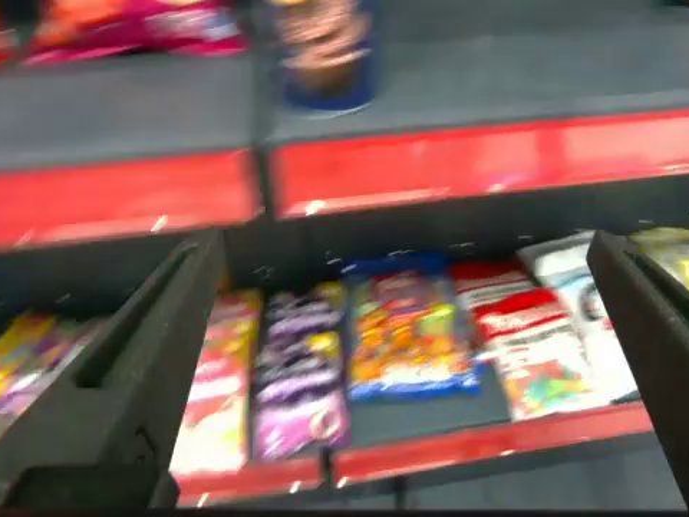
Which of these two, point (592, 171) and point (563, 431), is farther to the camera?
point (563, 431)

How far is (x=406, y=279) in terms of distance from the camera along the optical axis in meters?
0.692

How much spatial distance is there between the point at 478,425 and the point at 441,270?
240mm

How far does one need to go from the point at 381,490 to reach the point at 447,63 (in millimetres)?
796

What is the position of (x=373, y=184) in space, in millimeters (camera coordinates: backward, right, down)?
(-279, 19, -44)

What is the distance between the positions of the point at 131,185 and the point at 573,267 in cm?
59.8

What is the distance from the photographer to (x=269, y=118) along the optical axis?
296mm

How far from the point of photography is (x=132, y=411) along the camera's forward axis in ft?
0.259

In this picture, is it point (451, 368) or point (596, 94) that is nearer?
point (596, 94)

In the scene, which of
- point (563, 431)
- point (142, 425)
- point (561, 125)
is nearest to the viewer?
point (142, 425)

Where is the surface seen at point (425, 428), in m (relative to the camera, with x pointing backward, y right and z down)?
(-0.562, 0.101, 0.208)

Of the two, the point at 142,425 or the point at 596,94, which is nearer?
the point at 142,425

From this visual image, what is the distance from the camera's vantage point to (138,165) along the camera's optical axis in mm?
272

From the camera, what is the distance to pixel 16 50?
0.418m

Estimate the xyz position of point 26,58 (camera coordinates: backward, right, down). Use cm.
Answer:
(-41.2, -26.4, -16.8)

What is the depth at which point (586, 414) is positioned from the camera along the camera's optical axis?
55.8cm

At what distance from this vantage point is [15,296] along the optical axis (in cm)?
72.7

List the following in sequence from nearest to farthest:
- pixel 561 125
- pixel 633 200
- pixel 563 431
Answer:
pixel 561 125
pixel 563 431
pixel 633 200

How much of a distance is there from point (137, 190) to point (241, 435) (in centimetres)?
38.5

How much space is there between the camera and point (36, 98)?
35.0cm

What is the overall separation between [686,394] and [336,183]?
0.715ft

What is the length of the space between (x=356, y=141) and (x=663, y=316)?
0.206 m

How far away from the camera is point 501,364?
0.597 meters
